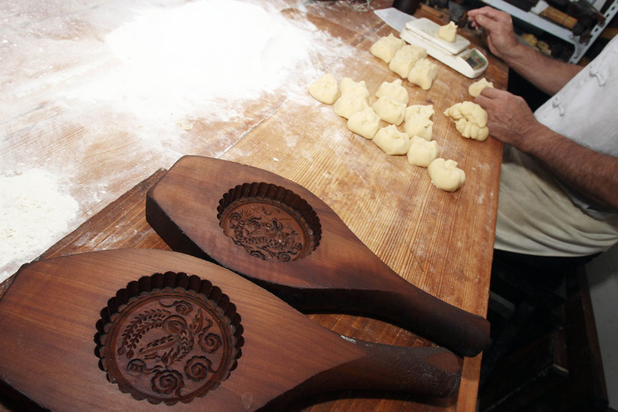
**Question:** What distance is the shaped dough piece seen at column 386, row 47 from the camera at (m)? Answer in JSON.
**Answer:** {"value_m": 1.066}

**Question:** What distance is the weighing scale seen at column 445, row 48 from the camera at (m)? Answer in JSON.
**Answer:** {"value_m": 1.159}

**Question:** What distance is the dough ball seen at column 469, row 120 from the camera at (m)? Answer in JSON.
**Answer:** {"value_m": 0.980}

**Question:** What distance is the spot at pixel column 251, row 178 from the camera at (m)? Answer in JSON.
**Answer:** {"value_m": 0.647}

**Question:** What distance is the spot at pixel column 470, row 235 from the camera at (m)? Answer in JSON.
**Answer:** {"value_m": 0.793}

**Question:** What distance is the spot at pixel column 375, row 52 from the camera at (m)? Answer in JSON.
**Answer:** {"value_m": 1.083}

